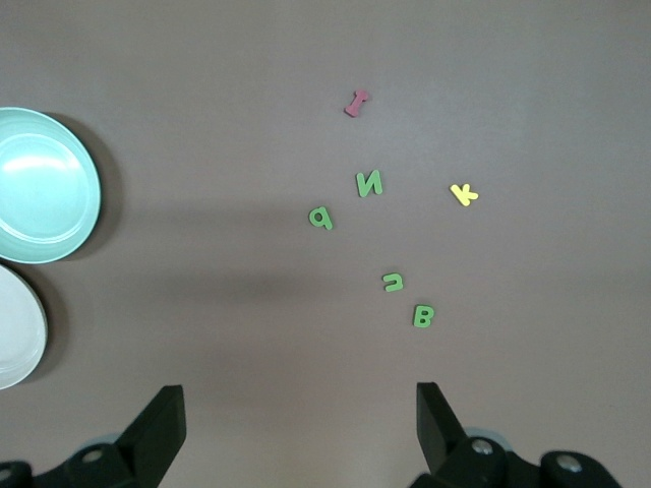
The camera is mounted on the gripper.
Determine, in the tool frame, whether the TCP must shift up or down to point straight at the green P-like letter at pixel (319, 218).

up

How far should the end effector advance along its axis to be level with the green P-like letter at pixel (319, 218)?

37.1 centimeters

